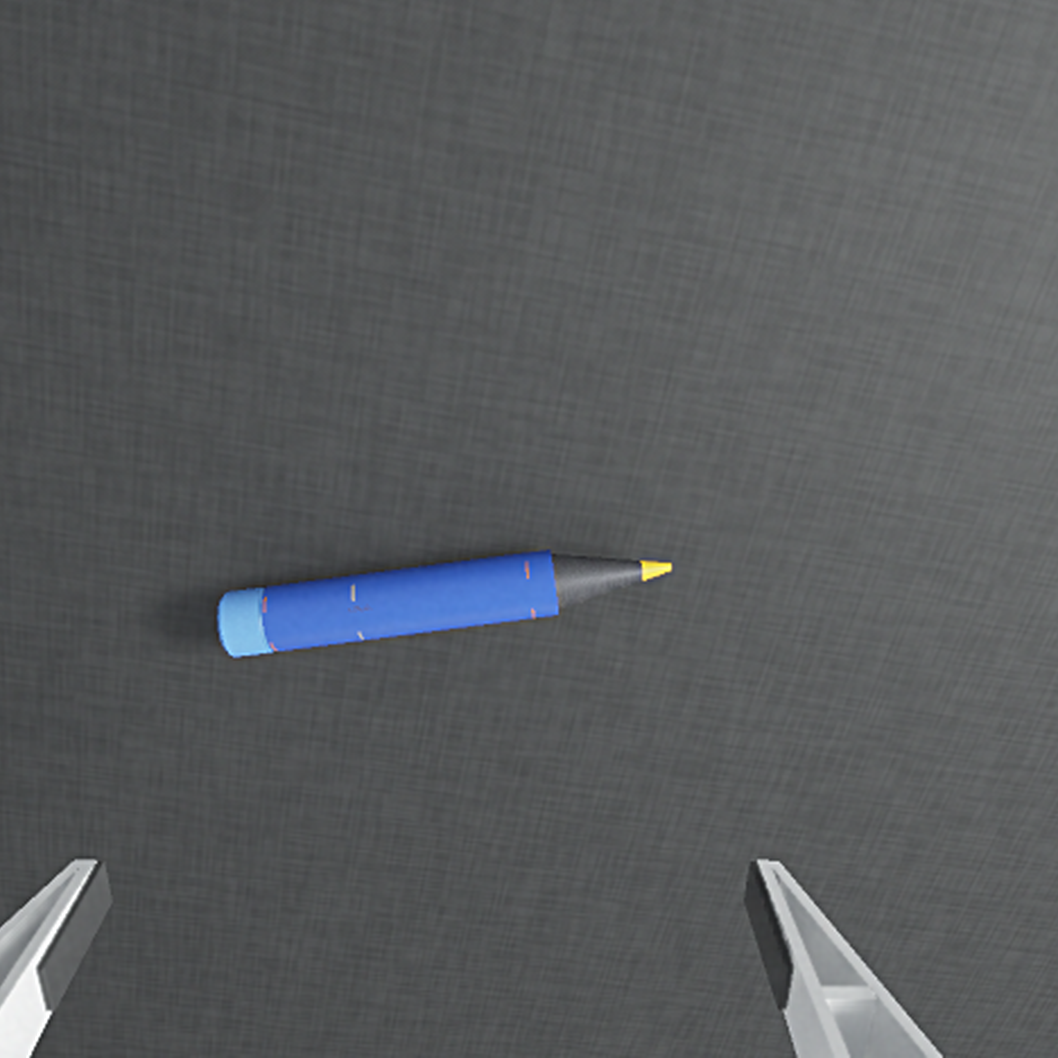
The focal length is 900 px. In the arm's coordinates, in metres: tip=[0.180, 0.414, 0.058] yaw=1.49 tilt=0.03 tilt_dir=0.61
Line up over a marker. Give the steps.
Marker: at (419, 600)
Going straight down, the gripper lands at: (452, 584)
Gap right in the image ≈ -0.008 m
Gap up in the image ≈ -0.004 m
Image right, in the arm's axes = (cos(yaw), sin(yaw)) = (cos(1.49), sin(1.49)) = (0.081, 0.997)
Image up, in the arm's axes = (-sin(yaw), cos(yaw)) = (-0.997, 0.081)
Move = gap right * image right + gap up * image up = -0.008 * (0.081, 0.997) + (-0.004) * (-0.997, 0.081) = (0.003, -0.008) m
New position = tip + move = (0.180, 0.414) + (0.003, -0.008) = (0.183, 0.406) m
Distance to move = sqrt(0.003^2 + (-0.008)^2) = 0.009 m
Lined up before the move (within 0.02 m)? 0.009 < 0.02, so yes
